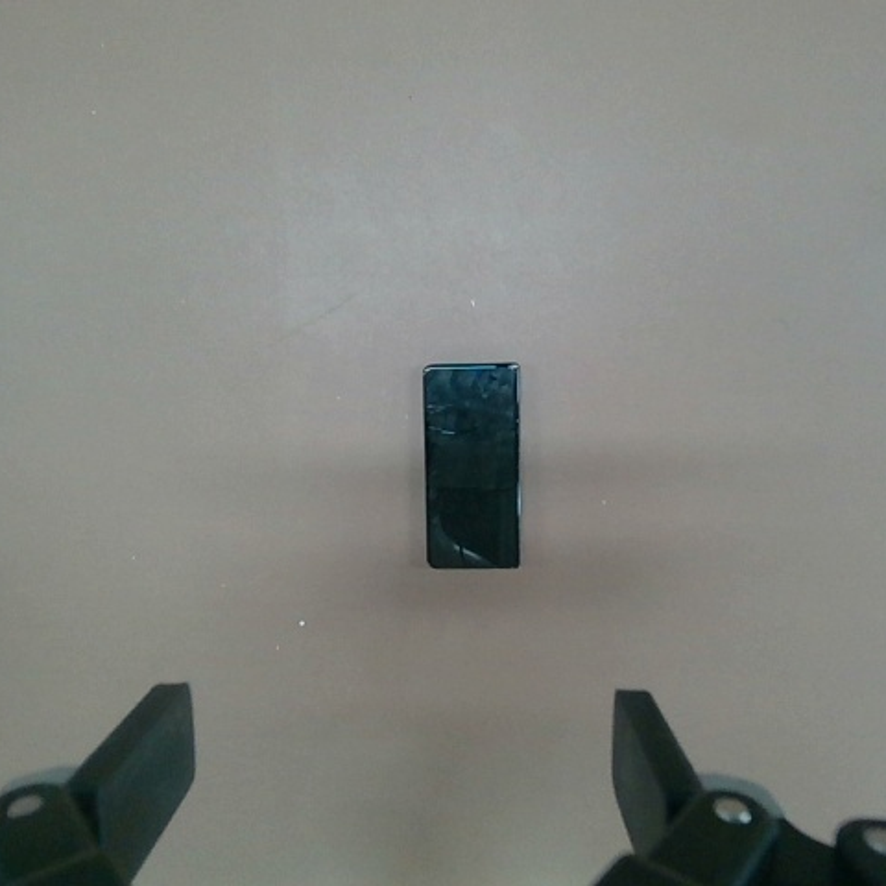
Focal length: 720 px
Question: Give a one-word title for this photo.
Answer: Reach

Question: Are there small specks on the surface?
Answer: Yes, a few light specks.

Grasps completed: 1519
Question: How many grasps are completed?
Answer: 1519 grasps have been completed.

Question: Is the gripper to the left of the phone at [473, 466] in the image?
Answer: yes

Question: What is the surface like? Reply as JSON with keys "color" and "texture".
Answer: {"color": "greyish beige", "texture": "smooth"}

